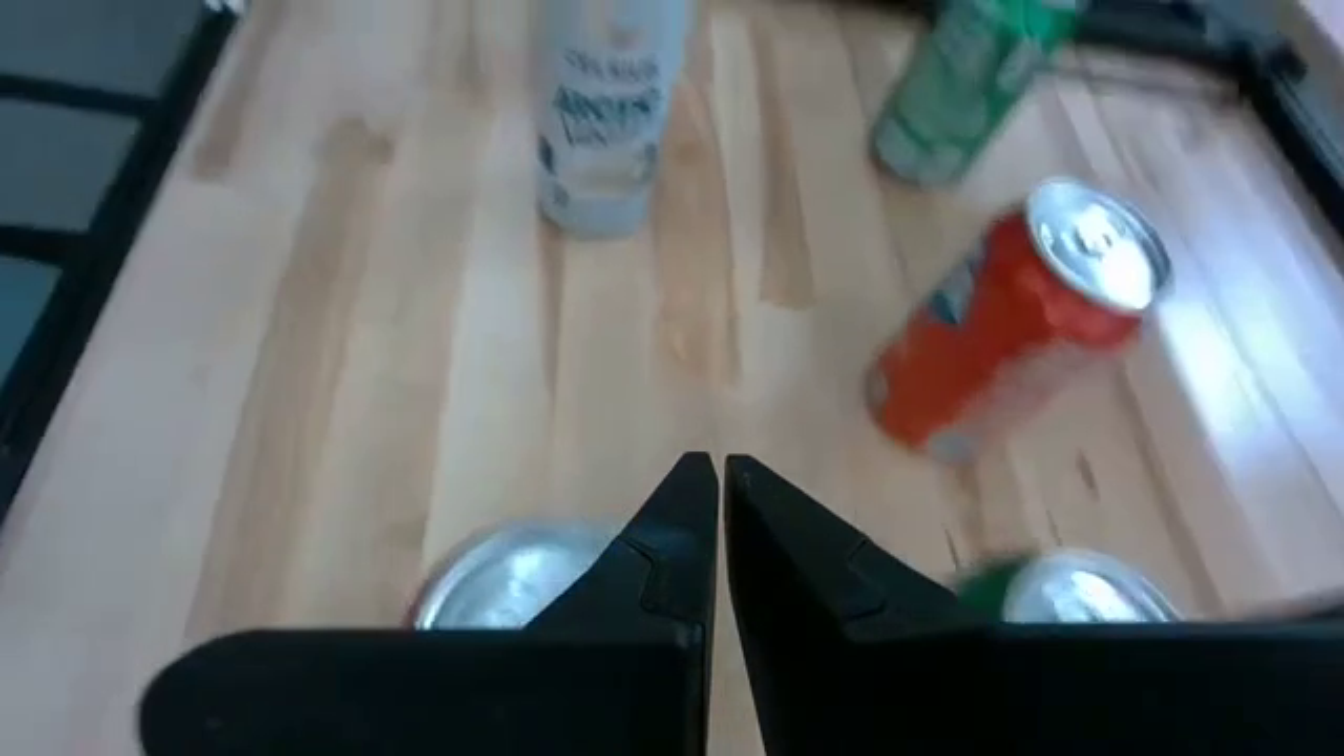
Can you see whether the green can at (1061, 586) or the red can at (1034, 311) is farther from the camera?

The red can

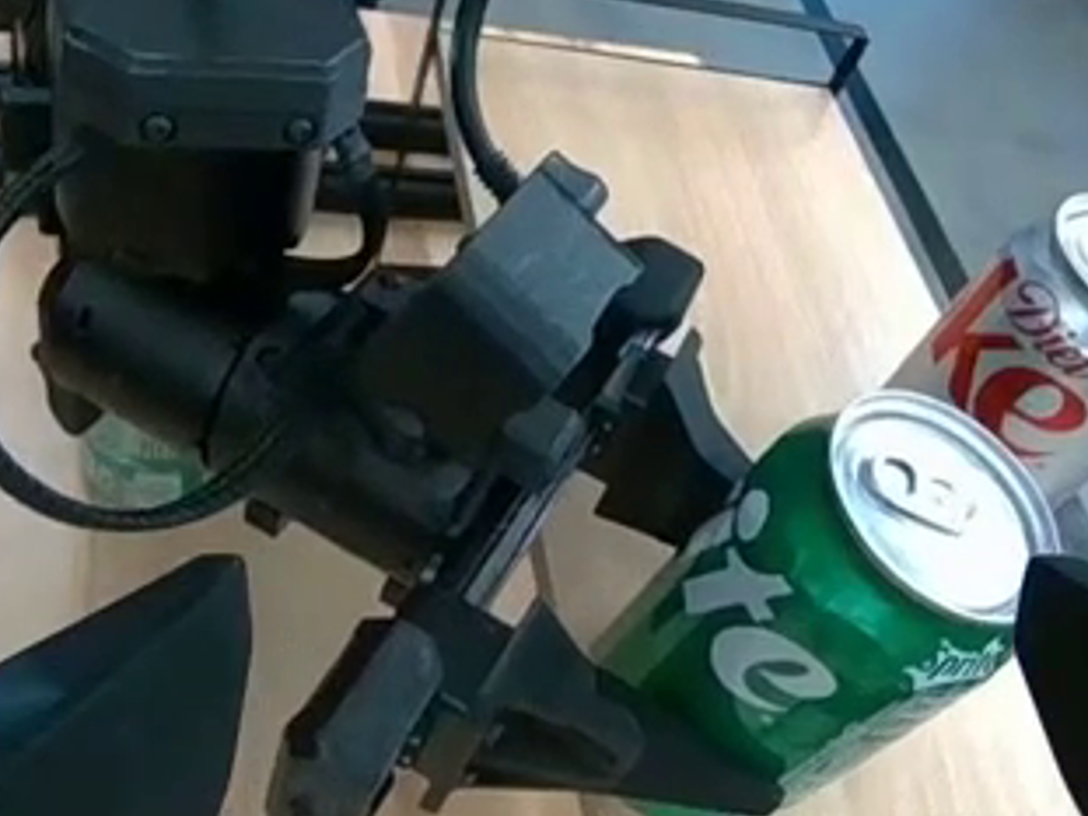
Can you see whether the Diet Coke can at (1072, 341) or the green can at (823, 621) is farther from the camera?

The Diet Coke can

